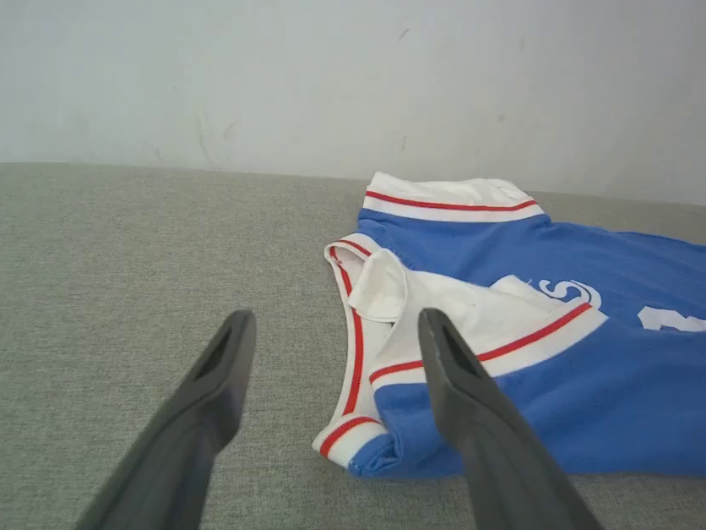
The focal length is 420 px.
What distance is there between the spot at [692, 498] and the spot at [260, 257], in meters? Roughly 0.28 m.
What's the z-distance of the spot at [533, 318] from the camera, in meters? Roughly 0.25 m.
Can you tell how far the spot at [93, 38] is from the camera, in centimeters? Roughly 46 cm.
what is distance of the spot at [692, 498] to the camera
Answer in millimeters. Roughly 200 mm.
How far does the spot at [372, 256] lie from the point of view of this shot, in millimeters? Roughly 267 mm.
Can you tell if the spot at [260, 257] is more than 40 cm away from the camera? No.
